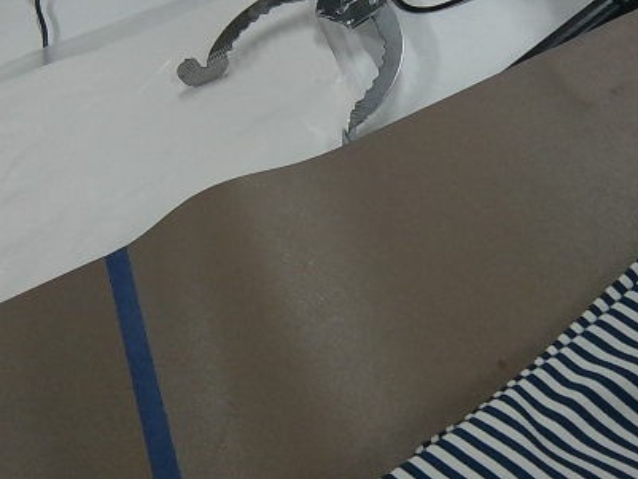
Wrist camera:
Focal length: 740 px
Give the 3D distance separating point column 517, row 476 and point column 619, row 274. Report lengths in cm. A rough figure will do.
Around 9 cm.

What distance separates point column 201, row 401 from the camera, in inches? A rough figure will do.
Around 11 in.

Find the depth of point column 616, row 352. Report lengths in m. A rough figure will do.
Around 0.24 m.

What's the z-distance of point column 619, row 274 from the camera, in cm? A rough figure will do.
Around 26 cm.

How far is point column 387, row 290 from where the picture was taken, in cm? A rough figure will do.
Around 28 cm.

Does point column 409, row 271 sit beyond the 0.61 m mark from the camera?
No.

